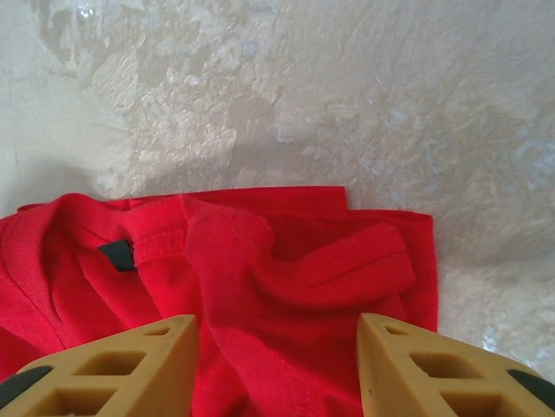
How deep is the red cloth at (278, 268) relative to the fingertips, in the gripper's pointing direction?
The red cloth at (278, 268): 2.5 centimeters.

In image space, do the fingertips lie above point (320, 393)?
Yes.

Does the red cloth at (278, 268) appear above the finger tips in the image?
Yes.

